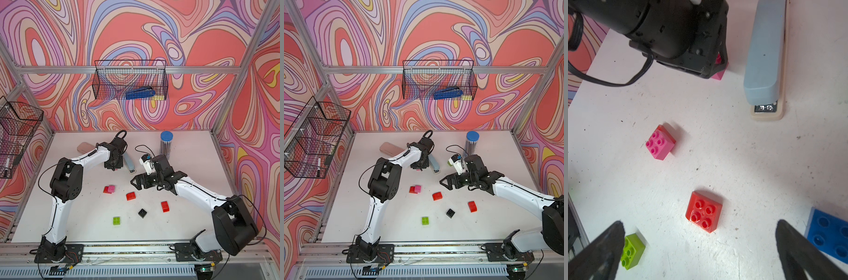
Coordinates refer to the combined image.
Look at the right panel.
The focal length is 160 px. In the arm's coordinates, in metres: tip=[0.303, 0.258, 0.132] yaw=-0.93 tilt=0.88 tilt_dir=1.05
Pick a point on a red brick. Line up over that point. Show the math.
Red brick: at (704, 211)
Going straight down, the gripper lands at: (744, 212)
Gap right in the picture ≈ -0.048 m
Gap up in the picture ≈ -0.001 m
Picture right, in the arm's axes = (cos(yaw), sin(yaw)) = (cos(-0.93), sin(-0.93)) = (0.598, -0.802)
Picture up, in the arm's axes = (-sin(yaw), cos(yaw)) = (0.802, 0.598)
Move = gap right × picture right + gap up × picture up = -0.048 × (0.598, -0.802) + (-0.001) × (0.802, 0.598) = (-0.030, 0.038) m
Goal = tip + move = (0.303, 0.258) + (-0.030, 0.038) = (0.273, 0.296) m
Distance to move = √((-0.030)² + 0.038²) = 0.048 m
Lined up before moving (within 0.02 m)? 0.048 ≥ 0.02, so no
